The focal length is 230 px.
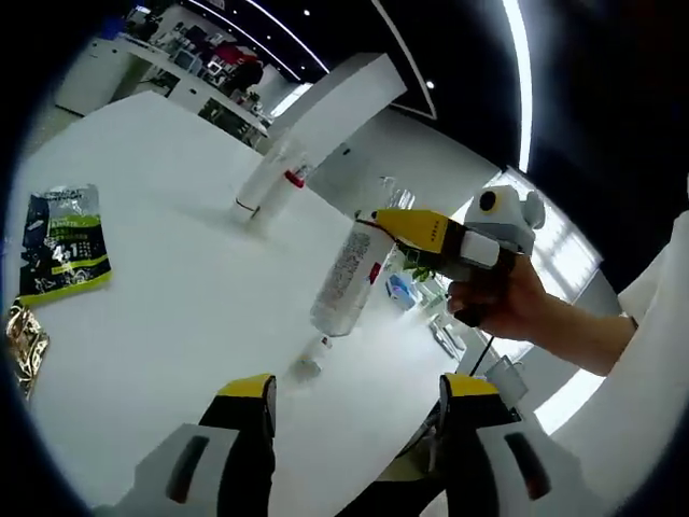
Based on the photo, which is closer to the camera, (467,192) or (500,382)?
(500,382)

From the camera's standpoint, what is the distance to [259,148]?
2383 millimetres

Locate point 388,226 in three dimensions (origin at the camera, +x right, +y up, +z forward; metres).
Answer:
(0.021, 0.030, 0.140)

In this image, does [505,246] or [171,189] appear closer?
[505,246]

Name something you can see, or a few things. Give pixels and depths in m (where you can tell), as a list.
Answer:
- red collar (293,176): 0.362 m
- white table (183,302): 0.177 m
- gold packet (22,343)
- white tube (262,185): 0.347 m

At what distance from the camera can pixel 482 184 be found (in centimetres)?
232.2

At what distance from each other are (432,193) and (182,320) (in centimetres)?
287.2

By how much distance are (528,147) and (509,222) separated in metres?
2.316

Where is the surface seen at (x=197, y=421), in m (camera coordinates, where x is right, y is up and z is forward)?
(-0.118, -0.111, 0.112)

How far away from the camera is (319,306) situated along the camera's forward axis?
156mm

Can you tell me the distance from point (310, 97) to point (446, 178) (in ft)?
6.577

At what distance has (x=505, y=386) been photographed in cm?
137.1

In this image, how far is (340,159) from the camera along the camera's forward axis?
333.5cm

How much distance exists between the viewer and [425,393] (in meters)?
0.447

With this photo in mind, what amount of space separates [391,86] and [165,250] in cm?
317.5

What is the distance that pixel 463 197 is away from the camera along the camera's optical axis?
2408 mm

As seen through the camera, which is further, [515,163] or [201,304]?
[515,163]

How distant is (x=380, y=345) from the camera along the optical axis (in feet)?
1.519
